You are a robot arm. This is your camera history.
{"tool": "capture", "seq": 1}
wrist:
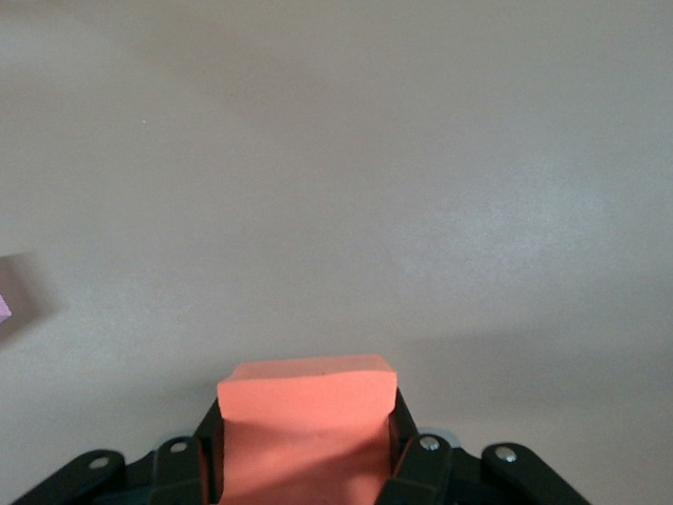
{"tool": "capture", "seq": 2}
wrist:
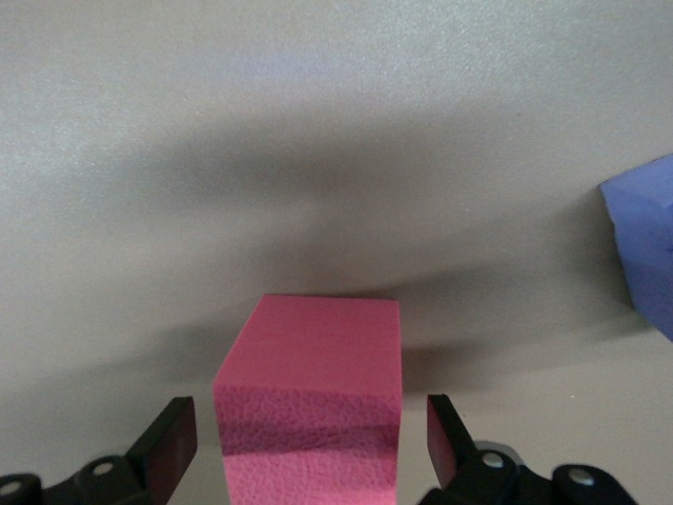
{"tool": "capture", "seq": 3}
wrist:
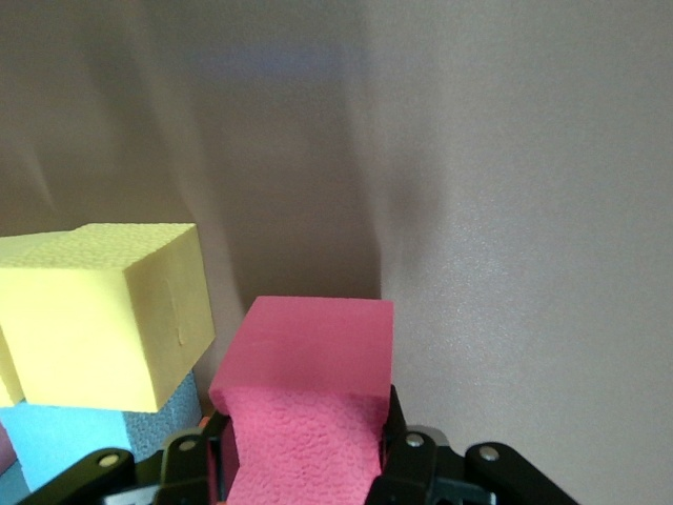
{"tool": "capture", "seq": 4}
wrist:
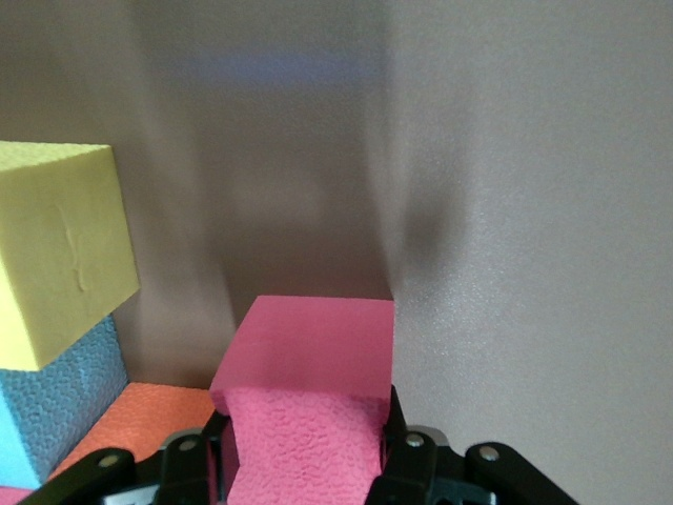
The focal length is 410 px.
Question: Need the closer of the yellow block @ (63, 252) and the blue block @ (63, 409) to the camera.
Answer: the yellow block

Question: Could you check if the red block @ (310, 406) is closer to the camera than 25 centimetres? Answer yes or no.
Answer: yes

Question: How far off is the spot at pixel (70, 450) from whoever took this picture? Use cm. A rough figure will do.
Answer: around 16 centimetres

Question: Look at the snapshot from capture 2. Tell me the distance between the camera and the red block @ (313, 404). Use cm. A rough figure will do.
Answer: around 12 centimetres

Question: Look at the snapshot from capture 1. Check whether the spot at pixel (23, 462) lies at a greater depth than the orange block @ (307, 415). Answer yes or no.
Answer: yes

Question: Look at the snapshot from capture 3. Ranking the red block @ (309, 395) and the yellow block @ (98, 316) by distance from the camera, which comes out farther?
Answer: the yellow block

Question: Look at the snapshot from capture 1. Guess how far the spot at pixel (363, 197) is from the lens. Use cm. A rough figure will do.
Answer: around 34 centimetres

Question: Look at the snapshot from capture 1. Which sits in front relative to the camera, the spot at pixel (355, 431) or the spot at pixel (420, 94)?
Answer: the spot at pixel (355, 431)

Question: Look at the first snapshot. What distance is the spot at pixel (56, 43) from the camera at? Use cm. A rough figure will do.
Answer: around 38 centimetres

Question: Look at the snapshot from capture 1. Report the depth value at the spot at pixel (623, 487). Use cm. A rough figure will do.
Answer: around 30 centimetres

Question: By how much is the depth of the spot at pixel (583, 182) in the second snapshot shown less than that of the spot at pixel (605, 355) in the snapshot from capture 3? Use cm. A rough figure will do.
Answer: 5 centimetres

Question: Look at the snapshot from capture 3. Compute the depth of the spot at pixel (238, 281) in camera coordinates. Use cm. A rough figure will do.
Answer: around 21 centimetres

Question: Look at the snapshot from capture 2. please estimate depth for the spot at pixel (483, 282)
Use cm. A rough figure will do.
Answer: around 16 centimetres

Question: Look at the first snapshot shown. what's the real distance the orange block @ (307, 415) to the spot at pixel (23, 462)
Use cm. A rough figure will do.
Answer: around 34 centimetres

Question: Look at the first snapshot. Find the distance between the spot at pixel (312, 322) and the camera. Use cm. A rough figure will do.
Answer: around 33 centimetres

